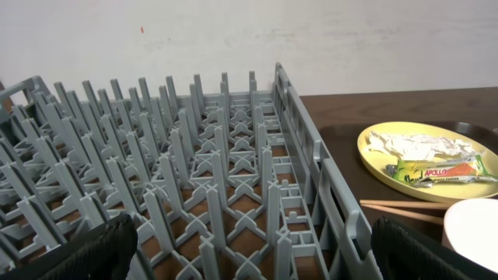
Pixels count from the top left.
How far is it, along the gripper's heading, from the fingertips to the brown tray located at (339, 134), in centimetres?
33.5 centimetres
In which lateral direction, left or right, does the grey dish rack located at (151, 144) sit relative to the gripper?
left
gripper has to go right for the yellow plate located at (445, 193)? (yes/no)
yes
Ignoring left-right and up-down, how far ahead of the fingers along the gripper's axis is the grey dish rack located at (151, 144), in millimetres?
271 millimetres
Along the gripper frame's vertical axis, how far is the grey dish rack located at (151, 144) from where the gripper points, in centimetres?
down by 10.2 centimetres
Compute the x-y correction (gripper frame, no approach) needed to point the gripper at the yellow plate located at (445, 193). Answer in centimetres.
right by 24.6 centimetres, down by 12.7 centimetres
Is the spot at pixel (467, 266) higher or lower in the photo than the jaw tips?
lower
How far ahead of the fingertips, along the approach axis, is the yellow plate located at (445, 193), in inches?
7.3 inches
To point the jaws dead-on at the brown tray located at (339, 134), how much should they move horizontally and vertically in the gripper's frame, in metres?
right by 0.156 metres, down by 0.115 metres
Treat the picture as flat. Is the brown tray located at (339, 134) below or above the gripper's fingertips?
above
